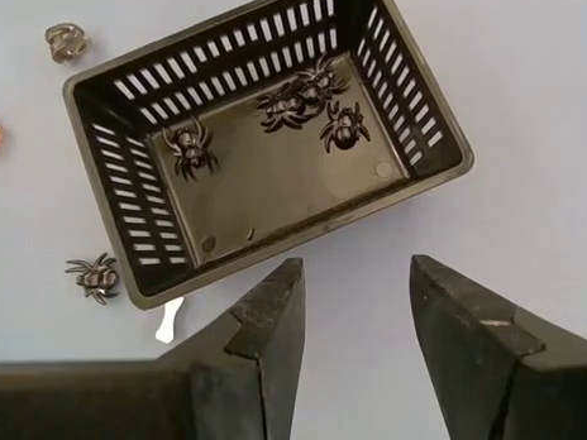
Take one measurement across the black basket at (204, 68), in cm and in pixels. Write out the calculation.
Real size ≈ 15.4 cm
Edge pixels: (98, 198), (423, 60)
Size in the image = sqrt((423 - 98)^2 + (198 - 60)^2) = 353 px
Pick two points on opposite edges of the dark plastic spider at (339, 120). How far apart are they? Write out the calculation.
Real size ≈ 2.7 cm
Edge pixels: (334, 104), (349, 148)
Size in the image = sqrt((349 - 334)^2 + (148 - 104)^2) = 46 px
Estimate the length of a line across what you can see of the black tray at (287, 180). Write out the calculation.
Real size ≈ 15.5 cm
Edge pixels: (97, 199), (423, 60)
Size in the image = sqrt((423 - 97)^2 + (199 - 60)^2) = 354 px
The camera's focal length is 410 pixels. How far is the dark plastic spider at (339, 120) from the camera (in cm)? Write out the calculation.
Distance from the camera = focal length * real size / size in the image = 410 * 2.7 / 46 = 24.1 cm
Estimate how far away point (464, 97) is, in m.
0.234
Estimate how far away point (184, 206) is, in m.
0.230
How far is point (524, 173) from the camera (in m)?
0.225
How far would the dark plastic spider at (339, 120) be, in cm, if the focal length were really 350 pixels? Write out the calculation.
Distance from the camera = focal length * real size / size in the image = 350 * 2.7 / 46 = 20.5 cm
